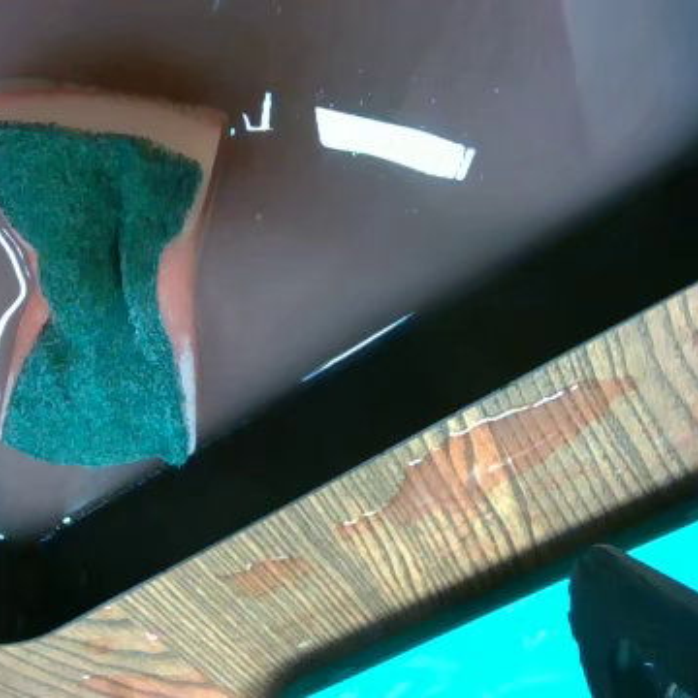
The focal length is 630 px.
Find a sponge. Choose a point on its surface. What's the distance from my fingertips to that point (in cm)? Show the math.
Where the fingertips would meet: pixel (261, 574), depth ≈ 9.5 cm
Sponge: pixel (95, 158), depth ≈ 12.1 cm
Ahead = object depth - fingertip depth = 12.1 - 9.5 = 2.6 cm
Right of the fingertips ≈ -3.2 cm
Down from the fingertips ≈ -7.1 cm
Straight-line distance = √(ahead² + right² + down²) = √(2.6² + (-3.2)² + (-7.1)²) = 8.2 cm
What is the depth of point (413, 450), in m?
0.225
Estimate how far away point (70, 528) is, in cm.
21.4
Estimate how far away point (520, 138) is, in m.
0.161
